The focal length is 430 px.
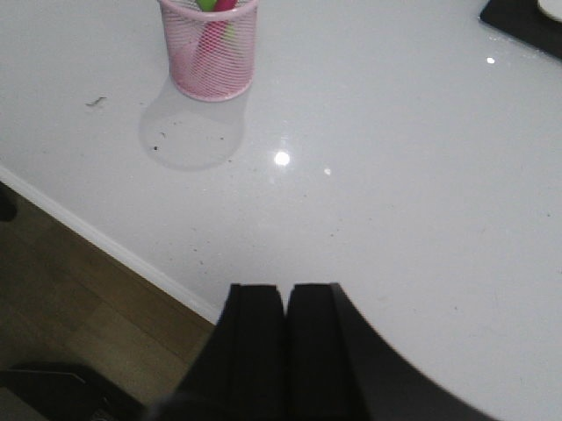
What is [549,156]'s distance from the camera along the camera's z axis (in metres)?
0.413

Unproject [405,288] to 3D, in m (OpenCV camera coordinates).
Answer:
(0.099, 0.068, 0.338)

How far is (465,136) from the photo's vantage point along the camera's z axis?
0.416 meters

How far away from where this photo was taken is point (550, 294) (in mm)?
347

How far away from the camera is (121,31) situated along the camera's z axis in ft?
1.441

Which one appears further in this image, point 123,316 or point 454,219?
point 123,316

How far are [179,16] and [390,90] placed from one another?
0.711 ft

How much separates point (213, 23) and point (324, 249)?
195mm

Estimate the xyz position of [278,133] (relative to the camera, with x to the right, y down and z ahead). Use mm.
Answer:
(1, -61, 398)

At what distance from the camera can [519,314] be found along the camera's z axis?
33.7 centimetres

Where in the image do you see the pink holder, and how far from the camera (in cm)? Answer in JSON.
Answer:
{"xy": [212, 48], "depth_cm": 35.3}

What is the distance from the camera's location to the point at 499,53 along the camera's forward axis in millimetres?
476

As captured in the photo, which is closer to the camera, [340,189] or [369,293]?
[369,293]

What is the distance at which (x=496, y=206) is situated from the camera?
0.382 m

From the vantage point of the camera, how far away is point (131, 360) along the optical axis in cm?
93.1

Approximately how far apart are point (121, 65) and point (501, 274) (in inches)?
15.22

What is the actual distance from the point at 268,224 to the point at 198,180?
0.236 feet
